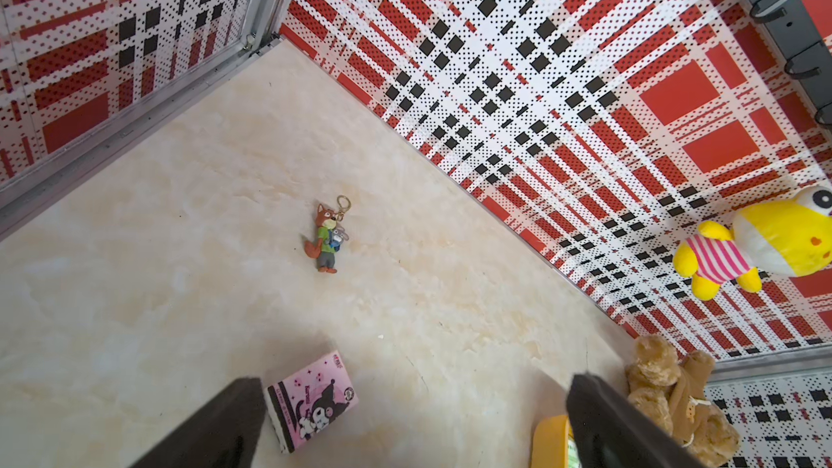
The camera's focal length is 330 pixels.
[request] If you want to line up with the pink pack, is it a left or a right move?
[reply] left
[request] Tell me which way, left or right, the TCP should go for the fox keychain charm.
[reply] left
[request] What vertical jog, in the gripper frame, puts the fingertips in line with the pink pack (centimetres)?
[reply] 19.8 down
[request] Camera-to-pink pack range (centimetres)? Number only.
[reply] 30.5
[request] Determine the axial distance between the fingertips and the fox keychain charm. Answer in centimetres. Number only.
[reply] 26.5
